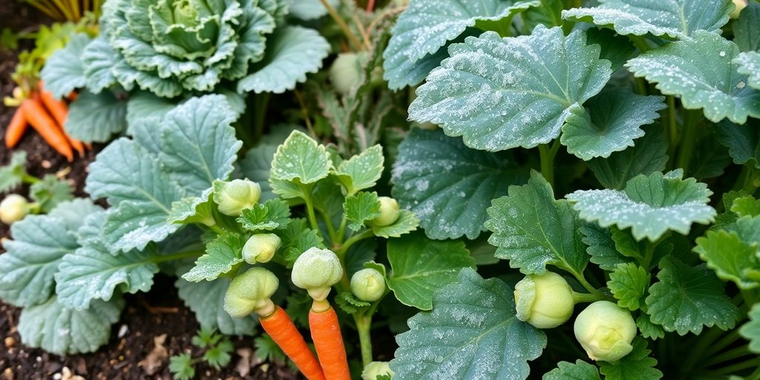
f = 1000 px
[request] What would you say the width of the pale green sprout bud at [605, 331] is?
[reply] About 0.059 m
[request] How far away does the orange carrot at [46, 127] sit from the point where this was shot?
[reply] About 1.505 m
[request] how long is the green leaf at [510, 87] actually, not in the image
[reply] About 0.213 m
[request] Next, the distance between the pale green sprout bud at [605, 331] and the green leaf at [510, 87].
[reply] About 0.268 m
